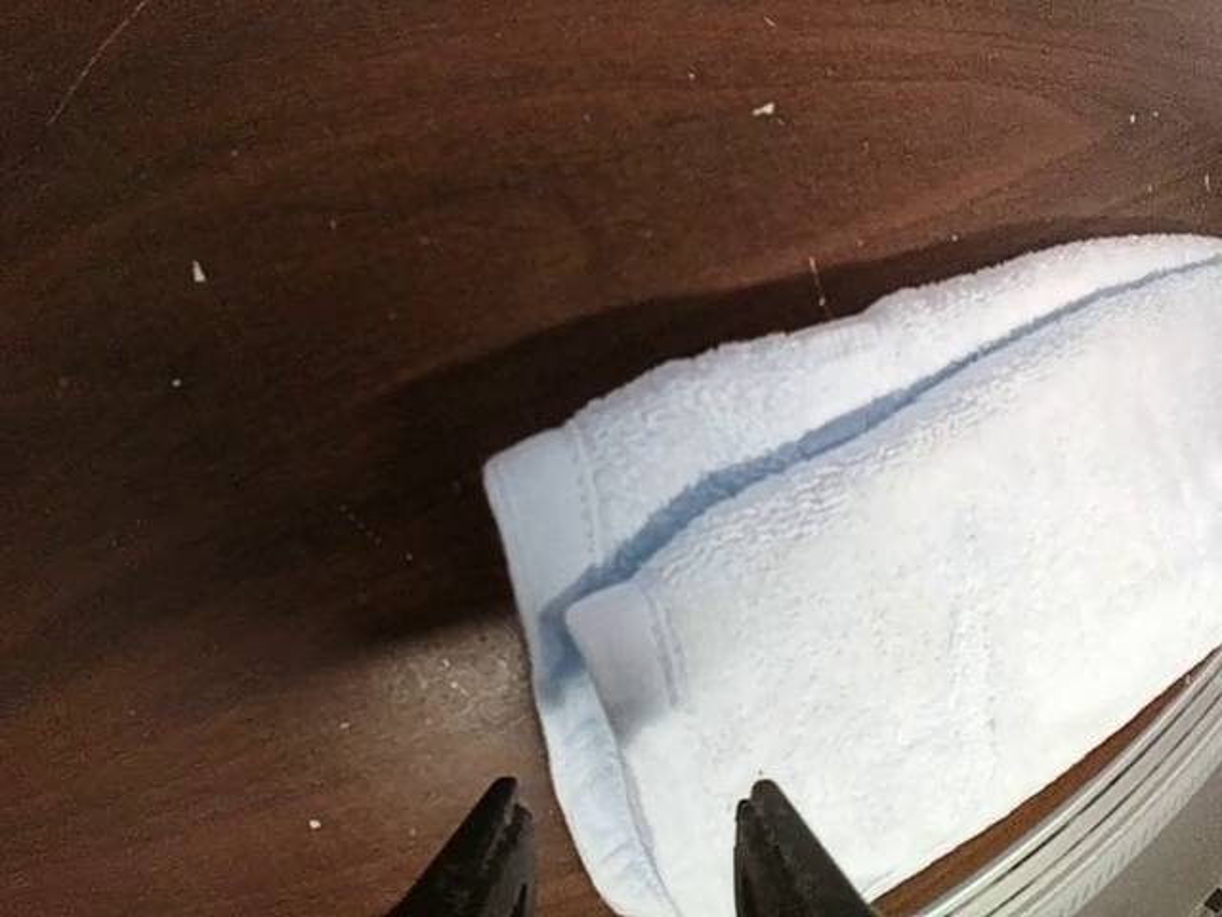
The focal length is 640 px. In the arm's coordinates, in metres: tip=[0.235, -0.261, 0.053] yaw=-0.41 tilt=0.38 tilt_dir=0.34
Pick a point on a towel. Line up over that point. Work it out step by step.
Towel: pixel (875, 562)
Going straight down, the gripper lands at: (592, 722)
Gap right in the picture ≈ 0.066 m
Gap up in the picture ≈ 0.026 m
Picture right, in the arm's axes = (cos(yaw), sin(yaw)) = (cos(-0.41), sin(-0.41)) = (0.917, -0.399)
Picture up, in the arm's axes = (-sin(yaw), cos(yaw)) = (0.399, 0.917)
Move = gap right × picture right + gap up × picture up = 0.066 × (0.917, -0.399) + 0.026 × (0.399, 0.917) = (0.071, -0.002) m
New position = tip + move = (0.235, -0.261) + (0.071, -0.002) = (0.306, -0.263) m
Length of the move = √(0.071² + (-0.002)²) = 0.071 m
Already lined up (within 0.02 m)? 0.071 ≥ 0.02, so no
